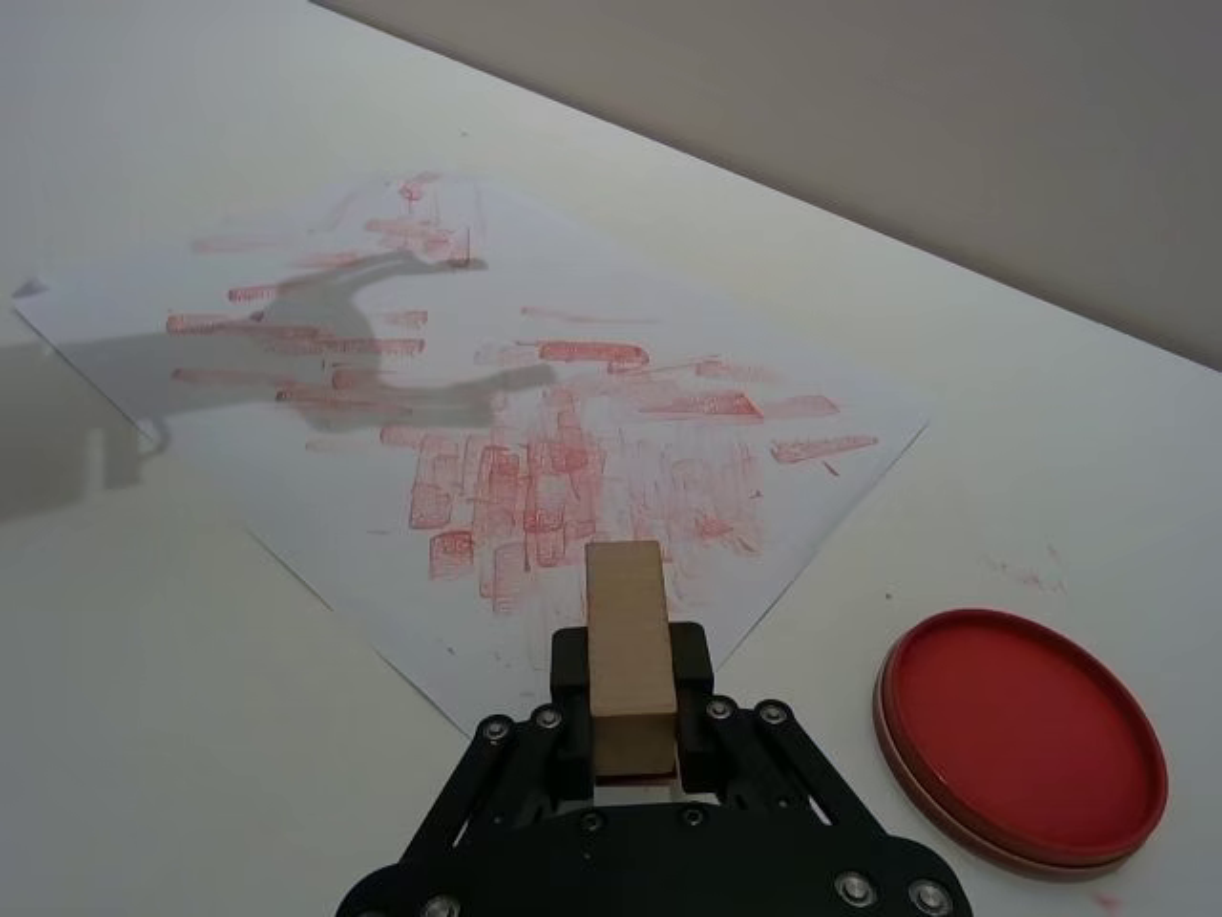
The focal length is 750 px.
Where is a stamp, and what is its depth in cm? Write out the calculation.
Position in the image: (629, 614)
Edge pixels: (626, 541), (635, 781)
Size in pixels = √((635 - 626)² + (781 - 541)²) = 240 px
Real size ≈ 5.1 cm
Depth = focal length · real size / size in pixels = 750 · 5.1 / 240 = 15.9 cm
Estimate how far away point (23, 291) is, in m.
0.29
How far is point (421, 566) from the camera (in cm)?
21.1
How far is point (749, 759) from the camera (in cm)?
13.3
